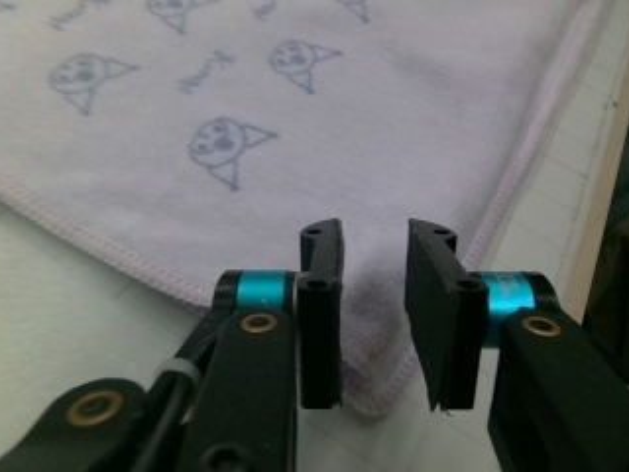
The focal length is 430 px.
Tell me if pixel [545, 130] is nearer to the camera than 30 centimeters. Answer yes or no.
yes
Give me the range from the camera to pixel [571, 122]. (Unit: centimetres)
Somewhere near 18.7 centimeters.
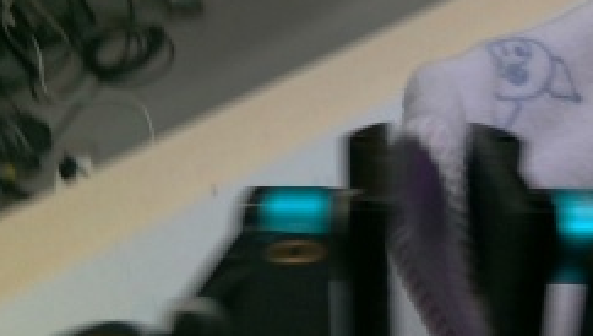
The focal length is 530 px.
Tell me if pixel [283, 143] is nearer to the camera than 73 centimeters. Answer yes or no.
yes
Give me the range from the camera to pixel [118, 52]. (Unit: centimetres)
Somewhere near 145.5 centimeters.
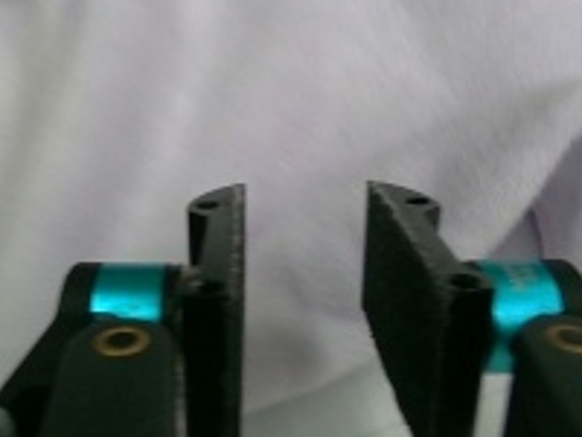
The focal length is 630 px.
Tell me if pixel [234, 321] is nearer to the camera than 20 centimeters. Answer yes or no.
yes
Give me the range from the camera to pixel [391, 336]. (Unit: centimetres)
Somewhere near 9.3 centimeters.
